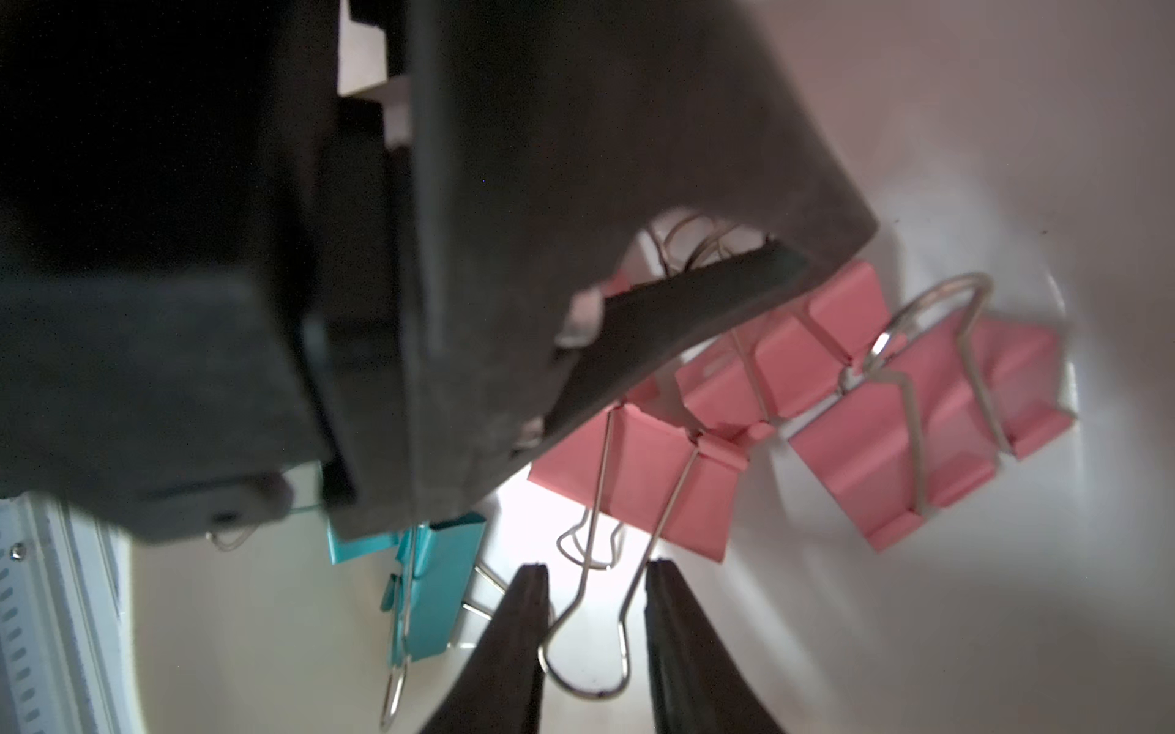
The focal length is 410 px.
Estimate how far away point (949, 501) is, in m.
0.099
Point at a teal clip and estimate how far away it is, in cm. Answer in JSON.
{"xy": [447, 544], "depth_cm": 13.0}
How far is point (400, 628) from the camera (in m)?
0.134
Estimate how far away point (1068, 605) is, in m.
0.097
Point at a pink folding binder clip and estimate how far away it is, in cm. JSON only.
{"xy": [907, 441], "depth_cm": 8.8}
